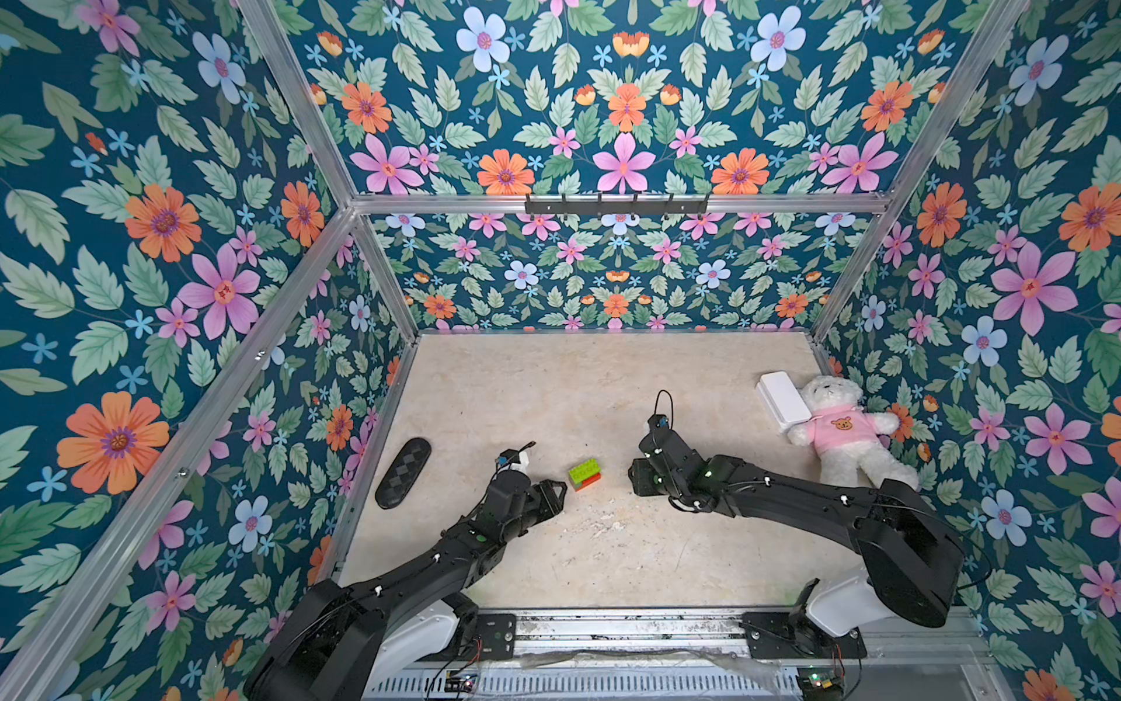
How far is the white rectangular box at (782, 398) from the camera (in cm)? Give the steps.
Physical span ≈ 13.7 cm
Edges: (767, 373), (796, 422)
Span in the image = √((796 - 767)² + (422 - 373)²) = 57 px
Focal length ≈ 430 px
Depth = focal length × physical span / span in the image = 430 × 13.7 / 57 = 103.4 cm
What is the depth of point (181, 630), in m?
0.591
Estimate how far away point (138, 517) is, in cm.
49.8
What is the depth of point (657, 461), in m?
0.679
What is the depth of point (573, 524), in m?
0.882
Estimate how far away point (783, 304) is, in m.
1.192
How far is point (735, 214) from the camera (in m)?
0.986
